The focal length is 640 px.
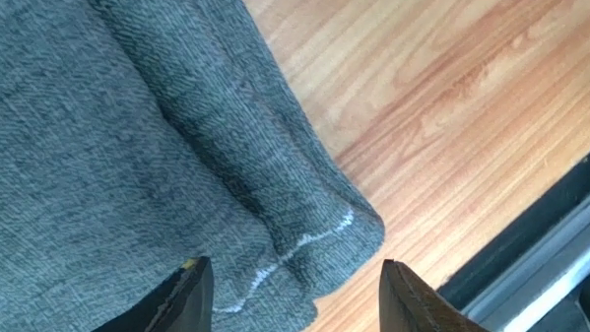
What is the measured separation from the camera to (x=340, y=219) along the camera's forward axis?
0.176 meters

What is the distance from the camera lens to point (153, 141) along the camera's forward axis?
161 millimetres

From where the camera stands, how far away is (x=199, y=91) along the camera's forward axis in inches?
6.10

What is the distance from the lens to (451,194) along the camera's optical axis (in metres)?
0.210

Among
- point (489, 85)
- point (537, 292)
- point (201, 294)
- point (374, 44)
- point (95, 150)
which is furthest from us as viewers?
point (537, 292)

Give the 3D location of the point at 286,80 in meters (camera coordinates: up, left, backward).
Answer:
(0.023, 0.002, -0.172)

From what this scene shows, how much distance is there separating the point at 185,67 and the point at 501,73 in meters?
0.102

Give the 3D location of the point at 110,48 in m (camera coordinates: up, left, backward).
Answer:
(0.027, 0.043, -0.150)

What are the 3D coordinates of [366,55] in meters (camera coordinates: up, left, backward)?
(0.030, -0.020, -0.179)

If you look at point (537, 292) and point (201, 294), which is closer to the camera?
point (201, 294)

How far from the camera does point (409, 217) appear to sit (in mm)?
206

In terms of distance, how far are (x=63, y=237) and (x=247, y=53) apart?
0.066m

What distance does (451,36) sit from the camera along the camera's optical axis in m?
0.187

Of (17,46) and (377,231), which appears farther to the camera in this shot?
(377,231)

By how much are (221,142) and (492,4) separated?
0.091 m

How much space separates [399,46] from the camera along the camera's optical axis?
0.597ft

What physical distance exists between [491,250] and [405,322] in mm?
136

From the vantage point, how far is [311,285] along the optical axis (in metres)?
0.186

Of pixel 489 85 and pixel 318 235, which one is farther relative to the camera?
pixel 489 85

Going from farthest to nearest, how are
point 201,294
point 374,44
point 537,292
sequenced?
1. point 537,292
2. point 374,44
3. point 201,294

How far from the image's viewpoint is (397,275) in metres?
0.133

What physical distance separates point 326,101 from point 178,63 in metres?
0.046

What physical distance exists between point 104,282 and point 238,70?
67 millimetres
